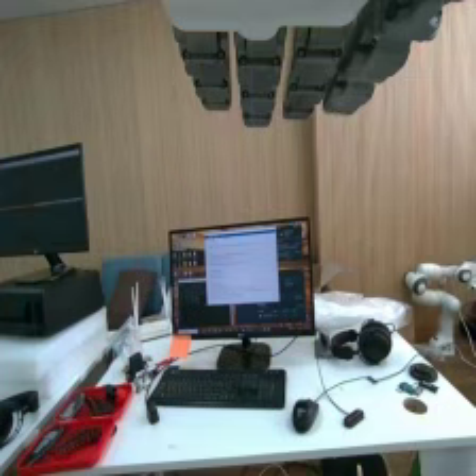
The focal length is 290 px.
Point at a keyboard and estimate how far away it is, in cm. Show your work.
Pixel: (211, 389)
Endpoints: (156, 387), (283, 390)
Span in pixels = √((283 − 156)² + (390 − 387)²) = 127 px
Actual span ≈ 42.8 cm
Depth = focal length × actual span / span in pixels = 290 × 42.8 / 127 = 97.7 cm
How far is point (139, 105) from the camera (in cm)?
237.5
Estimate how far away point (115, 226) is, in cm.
242.3
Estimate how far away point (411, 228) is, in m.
2.409
